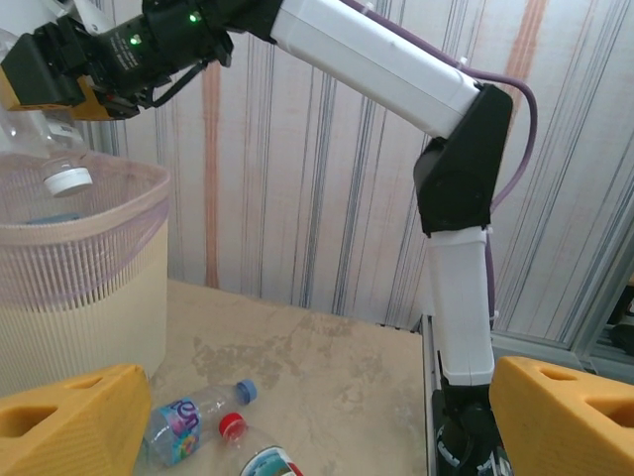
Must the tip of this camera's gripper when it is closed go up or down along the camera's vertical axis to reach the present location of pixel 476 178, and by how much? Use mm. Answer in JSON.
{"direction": "up", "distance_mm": 83}

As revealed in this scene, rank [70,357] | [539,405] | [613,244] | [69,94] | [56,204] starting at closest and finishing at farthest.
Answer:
1. [539,405]
2. [69,94]
3. [70,357]
4. [56,204]
5. [613,244]

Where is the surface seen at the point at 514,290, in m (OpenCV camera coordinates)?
(0.392, 0.106, 0.745)

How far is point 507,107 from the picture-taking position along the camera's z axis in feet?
1.005

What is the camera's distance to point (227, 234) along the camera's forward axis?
33.29 inches

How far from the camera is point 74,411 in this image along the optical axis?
0.225ft

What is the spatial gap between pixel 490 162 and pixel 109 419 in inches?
12.83

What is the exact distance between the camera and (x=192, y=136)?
77.9cm

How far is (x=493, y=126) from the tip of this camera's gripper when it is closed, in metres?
0.291

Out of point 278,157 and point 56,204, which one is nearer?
point 56,204

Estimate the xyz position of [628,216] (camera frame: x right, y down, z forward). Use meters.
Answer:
(0.537, -0.032, 0.650)

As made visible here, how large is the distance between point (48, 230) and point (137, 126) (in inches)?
20.11

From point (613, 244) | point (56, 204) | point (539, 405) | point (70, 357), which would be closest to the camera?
point (539, 405)

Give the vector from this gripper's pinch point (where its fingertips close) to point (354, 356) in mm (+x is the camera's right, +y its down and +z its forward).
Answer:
(71, 176, 579)

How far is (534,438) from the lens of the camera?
7.7cm

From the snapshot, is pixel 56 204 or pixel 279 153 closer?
pixel 56 204

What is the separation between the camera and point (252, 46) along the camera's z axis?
0.686 meters

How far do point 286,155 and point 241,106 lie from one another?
0.125m

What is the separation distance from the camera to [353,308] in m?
0.844

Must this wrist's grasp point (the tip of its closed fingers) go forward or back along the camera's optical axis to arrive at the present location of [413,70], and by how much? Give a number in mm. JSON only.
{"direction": "forward", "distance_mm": 230}

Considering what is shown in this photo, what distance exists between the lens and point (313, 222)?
788mm

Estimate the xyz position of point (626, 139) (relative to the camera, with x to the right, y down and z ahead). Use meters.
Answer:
(0.501, -0.153, 0.610)

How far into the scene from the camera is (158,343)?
1.917 ft

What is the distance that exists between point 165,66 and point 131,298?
27.9 centimetres

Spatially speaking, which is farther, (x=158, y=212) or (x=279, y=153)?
(x=279, y=153)

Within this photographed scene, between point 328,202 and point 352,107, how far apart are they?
0.606ft

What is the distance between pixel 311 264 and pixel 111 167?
0.424 m
